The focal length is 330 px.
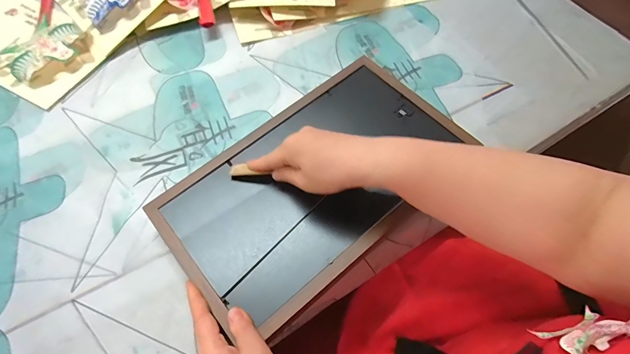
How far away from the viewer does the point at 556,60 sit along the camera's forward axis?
20.75 inches

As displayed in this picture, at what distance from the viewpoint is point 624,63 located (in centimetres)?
53.0

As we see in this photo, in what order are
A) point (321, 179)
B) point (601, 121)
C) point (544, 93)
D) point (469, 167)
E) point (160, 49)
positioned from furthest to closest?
point (601, 121)
point (160, 49)
point (544, 93)
point (321, 179)
point (469, 167)

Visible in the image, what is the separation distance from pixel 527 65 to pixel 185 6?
0.559m

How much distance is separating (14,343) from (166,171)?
0.816 ft

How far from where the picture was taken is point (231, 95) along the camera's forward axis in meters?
0.509

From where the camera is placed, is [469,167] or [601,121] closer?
[469,167]

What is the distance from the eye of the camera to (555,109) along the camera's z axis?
0.480 m

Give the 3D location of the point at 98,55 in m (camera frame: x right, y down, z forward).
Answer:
(-0.360, -0.200, 0.554)

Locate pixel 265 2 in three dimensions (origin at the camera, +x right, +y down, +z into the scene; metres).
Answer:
(-0.083, -0.292, 0.569)

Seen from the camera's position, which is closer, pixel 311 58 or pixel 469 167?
pixel 469 167

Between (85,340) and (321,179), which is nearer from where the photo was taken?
(321,179)

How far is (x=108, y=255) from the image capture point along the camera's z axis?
0.395 metres

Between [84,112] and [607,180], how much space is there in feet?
2.068

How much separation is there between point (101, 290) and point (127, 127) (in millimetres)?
232

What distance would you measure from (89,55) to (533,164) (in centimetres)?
64.9

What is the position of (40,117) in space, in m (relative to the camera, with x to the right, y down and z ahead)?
(-0.414, -0.088, 0.497)

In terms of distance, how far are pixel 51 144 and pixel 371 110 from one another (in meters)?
0.455

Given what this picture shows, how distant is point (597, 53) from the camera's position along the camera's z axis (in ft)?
1.739

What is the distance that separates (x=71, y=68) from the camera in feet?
1.773

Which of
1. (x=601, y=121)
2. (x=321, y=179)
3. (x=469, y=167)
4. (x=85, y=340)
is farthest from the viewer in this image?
(x=601, y=121)

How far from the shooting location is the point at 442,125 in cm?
41.8

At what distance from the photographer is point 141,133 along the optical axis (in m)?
0.478
